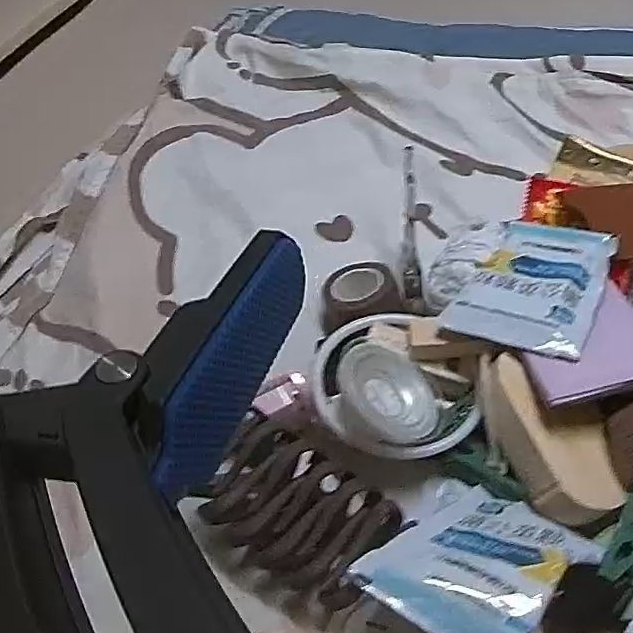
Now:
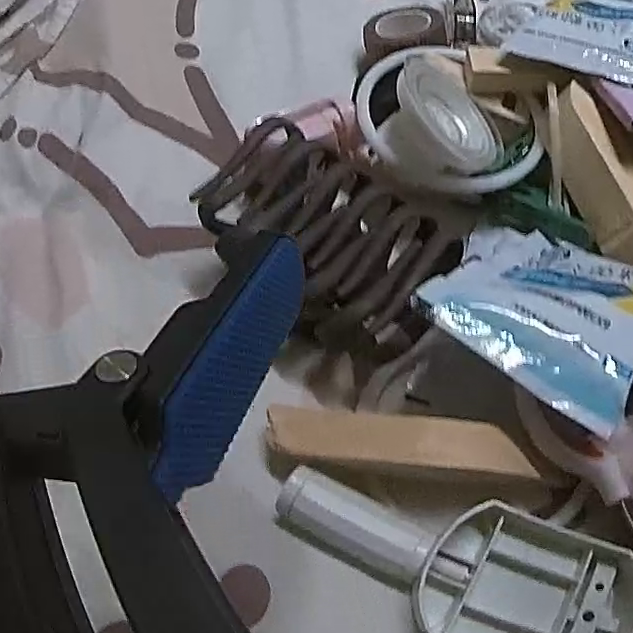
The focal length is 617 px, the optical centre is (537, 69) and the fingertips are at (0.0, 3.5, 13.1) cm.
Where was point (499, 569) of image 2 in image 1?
out of view
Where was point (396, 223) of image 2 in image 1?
[346, 493]
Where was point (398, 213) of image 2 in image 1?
[348, 485]
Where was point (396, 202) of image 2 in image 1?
[346, 474]
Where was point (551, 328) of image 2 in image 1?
[468, 591]
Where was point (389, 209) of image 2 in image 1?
[341, 481]
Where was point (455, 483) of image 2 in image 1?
out of view
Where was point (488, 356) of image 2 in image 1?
[413, 618]
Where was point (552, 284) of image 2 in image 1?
[473, 550]
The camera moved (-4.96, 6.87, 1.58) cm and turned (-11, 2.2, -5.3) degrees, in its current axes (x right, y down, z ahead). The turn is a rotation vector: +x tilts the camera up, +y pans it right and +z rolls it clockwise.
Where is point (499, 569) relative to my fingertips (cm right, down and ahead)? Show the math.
Match in image 1: out of view, so can't triangulate
Depth: about 13.3 cm
Right of the camera: about -1.1 cm
Down from the camera: about 14.3 cm
From the fingertips = (right, down, depth) - fingertips = (-1.1, 14.3, 13.3) - (0.0, 3.5, 13.1) = (-1.1, 10.8, 0.2) cm
Between the fingers? no
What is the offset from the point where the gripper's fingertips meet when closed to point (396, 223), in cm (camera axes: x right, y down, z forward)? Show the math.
Match in image 1: (346, 493)
Lens distortion: too large to triangulate
Depth: about 19.5 cm
Right of the camera: about -4.6 cm
Down from the camera: about 5.1 cm
From the fingertips = (right, down, depth) - fingertips = (-4.6, 5.1, 19.5) - (0.0, 3.5, 13.1) = (-4.6, 1.6, 6.4) cm
Between the fingers? no
